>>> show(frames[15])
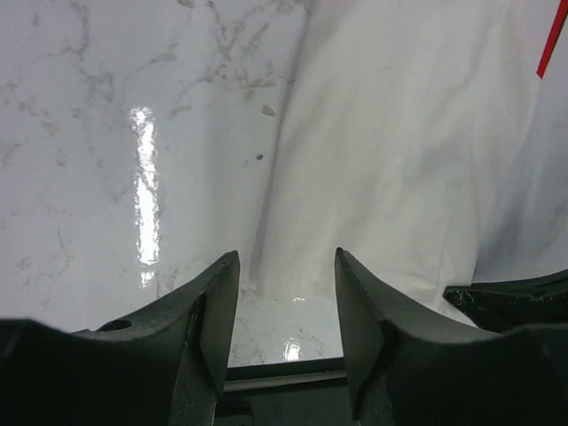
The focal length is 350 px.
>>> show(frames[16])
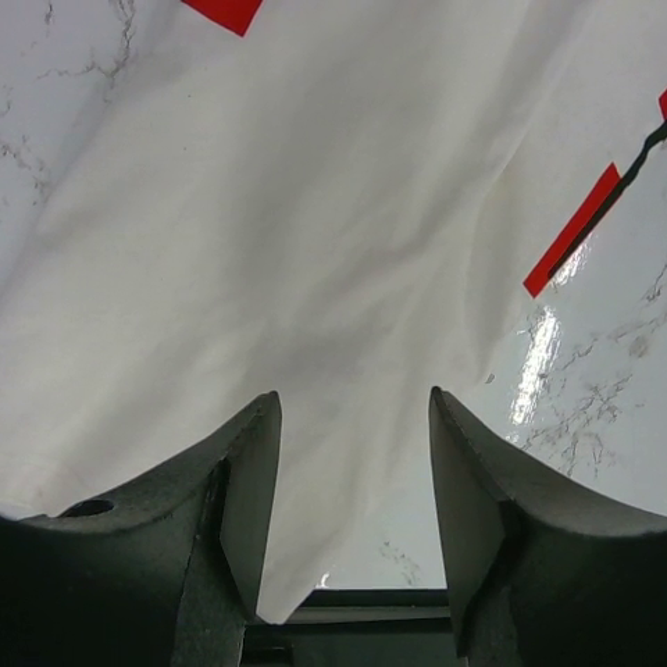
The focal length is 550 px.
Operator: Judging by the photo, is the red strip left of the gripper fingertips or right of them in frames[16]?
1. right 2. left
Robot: 1.
